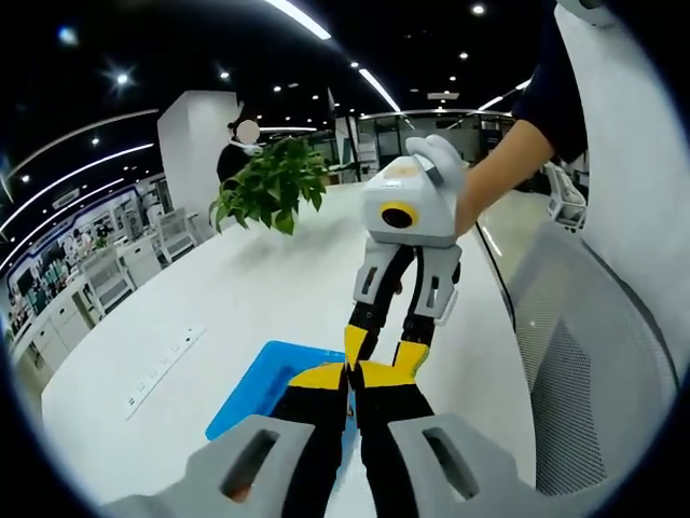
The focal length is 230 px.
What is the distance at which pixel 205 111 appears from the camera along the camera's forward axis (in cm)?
225.0

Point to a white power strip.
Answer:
(162, 366)

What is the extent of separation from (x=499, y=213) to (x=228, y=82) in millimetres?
4843

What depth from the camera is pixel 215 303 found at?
0.480 m

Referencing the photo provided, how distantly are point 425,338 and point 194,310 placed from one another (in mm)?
544

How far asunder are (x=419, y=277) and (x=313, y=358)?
0.578 feet

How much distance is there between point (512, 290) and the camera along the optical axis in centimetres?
34.6

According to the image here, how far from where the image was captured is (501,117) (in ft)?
13.273

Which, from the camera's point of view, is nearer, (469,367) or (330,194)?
(469,367)

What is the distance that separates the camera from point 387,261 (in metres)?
0.200

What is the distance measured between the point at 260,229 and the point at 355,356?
94.6cm

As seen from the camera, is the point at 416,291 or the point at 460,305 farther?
the point at 460,305

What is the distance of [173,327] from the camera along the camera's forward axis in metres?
0.404

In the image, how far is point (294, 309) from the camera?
43.1 cm

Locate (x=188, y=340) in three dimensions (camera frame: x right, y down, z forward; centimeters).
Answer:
(-33.6, 16.7, 36.3)

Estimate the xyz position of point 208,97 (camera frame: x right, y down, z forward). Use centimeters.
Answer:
(-208.5, -239.3, 222.1)

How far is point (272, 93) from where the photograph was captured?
3307mm
